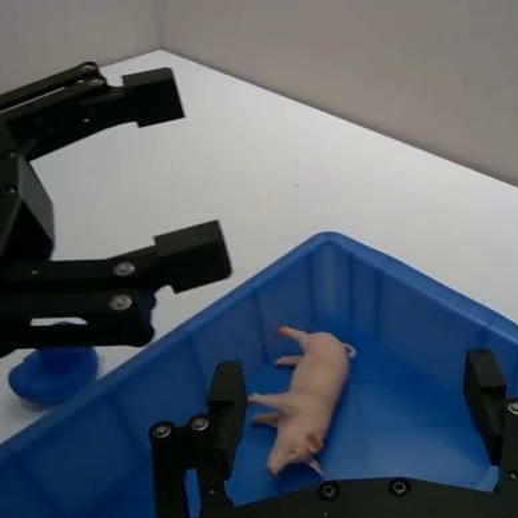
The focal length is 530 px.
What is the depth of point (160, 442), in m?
0.142
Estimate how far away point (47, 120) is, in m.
0.182
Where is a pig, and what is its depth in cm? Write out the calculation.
Location: (302, 418)
Edges: (275, 476), (313, 334)
Size in the image = √((313 - 275)² + (476 - 334)²) = 147 px
True size ≈ 8.6 cm
Depth = focal length × true size / size in the image = 530 × 8.6 / 147 = 31.0 cm
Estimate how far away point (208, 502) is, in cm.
12.4
